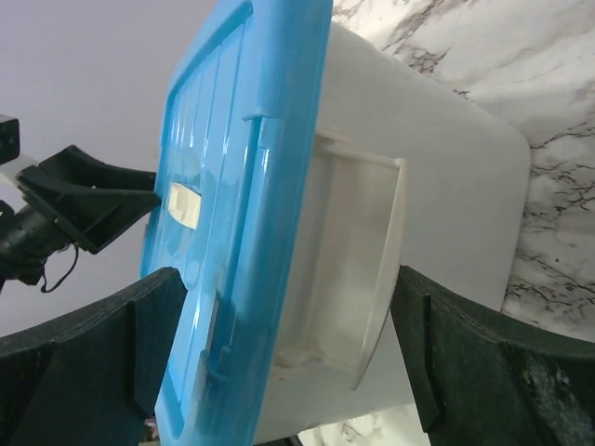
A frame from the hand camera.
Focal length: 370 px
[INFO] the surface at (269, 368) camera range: 12.7 centimetres
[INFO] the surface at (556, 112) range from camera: 21.4 centimetres
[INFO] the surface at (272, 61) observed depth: 11.8 centimetres
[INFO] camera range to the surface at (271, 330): 12.4 centimetres
